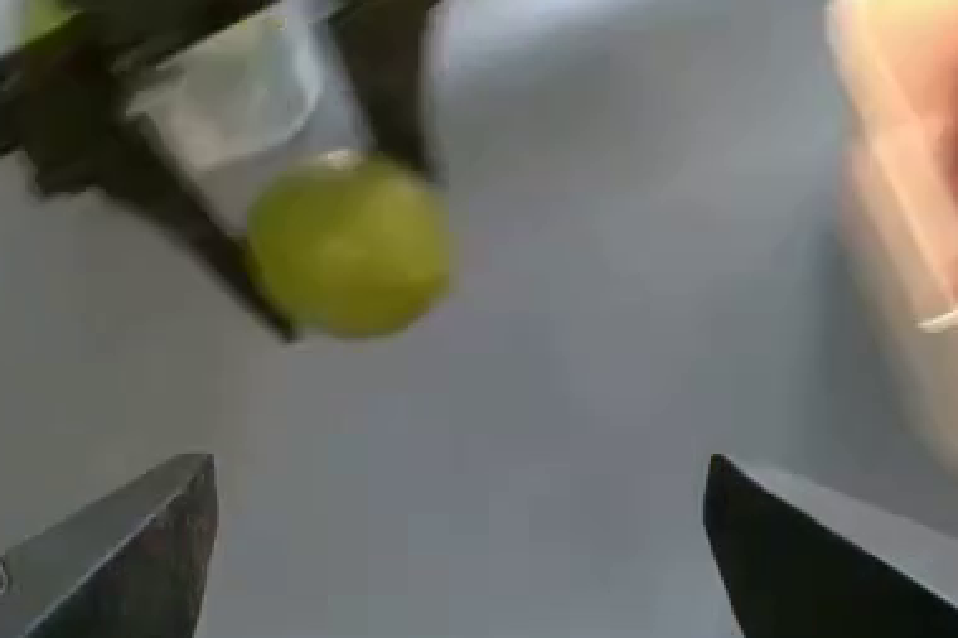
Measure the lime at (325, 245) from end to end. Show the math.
True size ≈ 5.0 cm
Opposite edges: (250, 245), (450, 245)
Apparent size = 450 − 250 = 200 px
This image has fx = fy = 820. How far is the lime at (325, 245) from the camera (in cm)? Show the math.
Depth = focal length × true size / apparent size = 820 × 5.0 / 200 = 20.5 cm
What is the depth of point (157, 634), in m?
0.09
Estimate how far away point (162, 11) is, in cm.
17.7
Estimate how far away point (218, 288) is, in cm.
34.0
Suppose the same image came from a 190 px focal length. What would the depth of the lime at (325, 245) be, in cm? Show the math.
Depth = focal length × true size / apparent size = 190 × 5.0 / 200 = 4.8 cm
